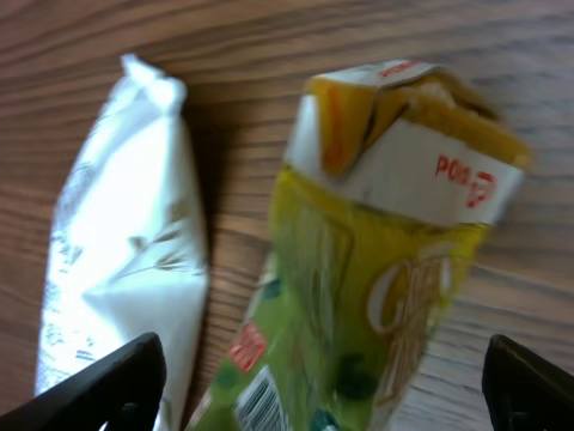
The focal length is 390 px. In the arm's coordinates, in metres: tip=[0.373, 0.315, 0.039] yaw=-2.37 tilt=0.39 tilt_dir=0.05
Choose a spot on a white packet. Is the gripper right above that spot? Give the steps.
White packet: pixel (127, 271)
Where the gripper would land: (359, 290)
Gap right in the image: about -0.076 m
Gap up in the image: about 0.008 m
Image right, in the arm's axes = (cos(yaw), sin(yaw)) = (cos(-2.37), sin(-2.37)) = (-0.717, -0.697)
Image up, in the arm's axes = (-sin(yaw), cos(yaw)) = (0.697, -0.717)
Move = gap right * image right + gap up * image up = -0.076 * (-0.717, -0.697) + 0.008 * (0.697, -0.717) = (0.060, 0.047) m
Goal = tip + move = (0.373, 0.315) + (0.060, 0.047) = (0.433, 0.362) m
Length of the move = sqrt(0.060^2 + 0.047^2) = 0.076 m
Lined up (within 0.02 m)? 0.076 >= 0.02, so no
